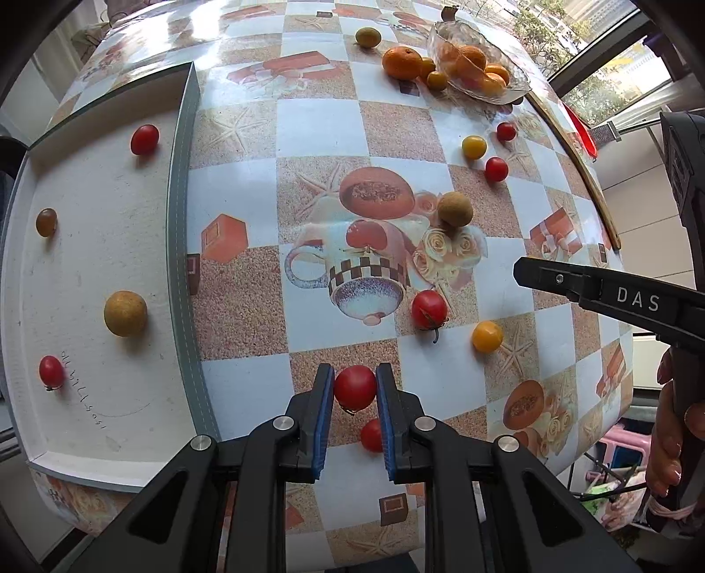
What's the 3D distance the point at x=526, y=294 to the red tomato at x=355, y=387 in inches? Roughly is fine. 7
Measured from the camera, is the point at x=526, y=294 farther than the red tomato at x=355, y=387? Yep.
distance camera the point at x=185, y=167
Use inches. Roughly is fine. 5
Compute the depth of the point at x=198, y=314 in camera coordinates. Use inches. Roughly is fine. 6
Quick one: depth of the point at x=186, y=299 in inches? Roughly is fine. 5
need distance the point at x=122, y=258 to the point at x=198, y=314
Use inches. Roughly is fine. 3
